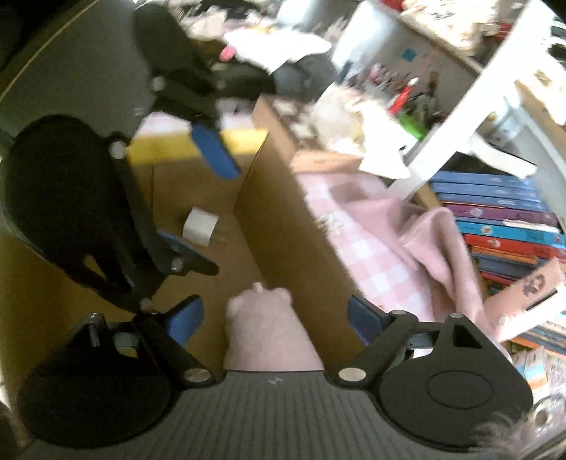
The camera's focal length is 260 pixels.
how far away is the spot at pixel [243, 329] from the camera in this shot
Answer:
I'd say 17.8 centimeters.
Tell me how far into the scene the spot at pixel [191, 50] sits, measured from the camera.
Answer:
Roughly 11.5 centimeters.
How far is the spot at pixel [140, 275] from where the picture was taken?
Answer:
Its depth is about 10.1 centimeters.
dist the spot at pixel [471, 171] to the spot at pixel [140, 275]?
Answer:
About 53.8 centimeters apart.
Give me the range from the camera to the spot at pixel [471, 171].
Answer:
38.8 centimeters or so.
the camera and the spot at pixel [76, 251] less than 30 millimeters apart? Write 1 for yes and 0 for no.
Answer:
0
